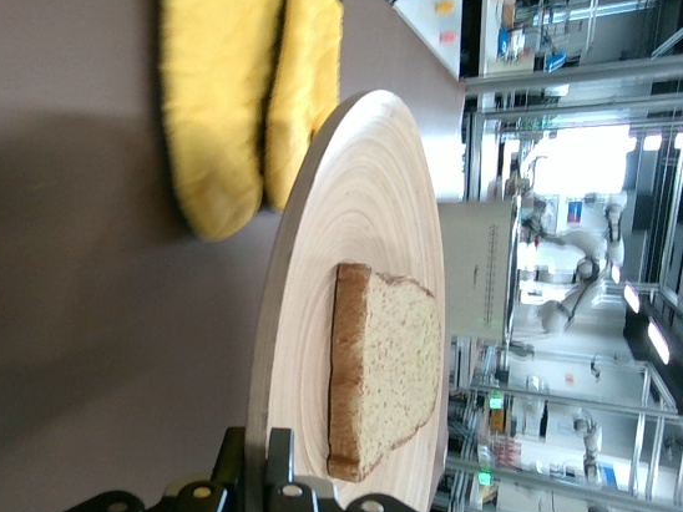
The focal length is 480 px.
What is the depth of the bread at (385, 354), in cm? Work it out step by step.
Physical size ≈ 10.6 cm
Opposite edges: (378, 464), (391, 276)
Size in pixels = √((391 - 378)² + (464 - 276)²) = 188 px
Depth = focal length · physical size / size in pixels = 480 · 10.6 / 188 = 27.1 cm
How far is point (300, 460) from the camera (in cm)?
22.6
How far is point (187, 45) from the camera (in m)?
0.27
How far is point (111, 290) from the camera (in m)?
0.26
